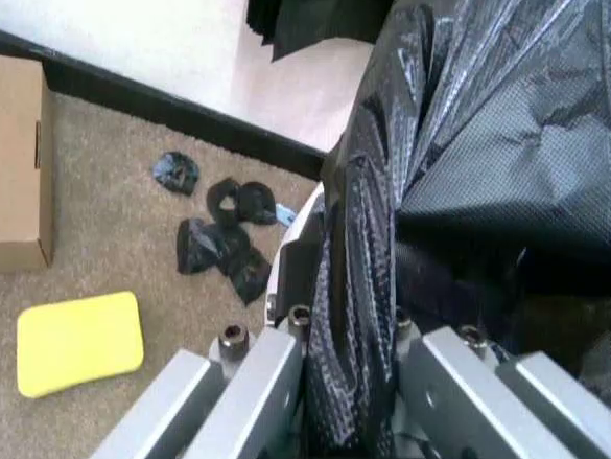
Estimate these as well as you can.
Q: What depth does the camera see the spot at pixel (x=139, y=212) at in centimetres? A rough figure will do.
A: 46 cm
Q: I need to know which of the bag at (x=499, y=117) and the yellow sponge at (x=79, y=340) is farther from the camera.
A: The yellow sponge
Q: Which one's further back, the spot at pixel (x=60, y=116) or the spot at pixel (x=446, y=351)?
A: The spot at pixel (x=60, y=116)
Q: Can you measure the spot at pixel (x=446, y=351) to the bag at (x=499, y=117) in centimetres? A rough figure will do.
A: 6 cm
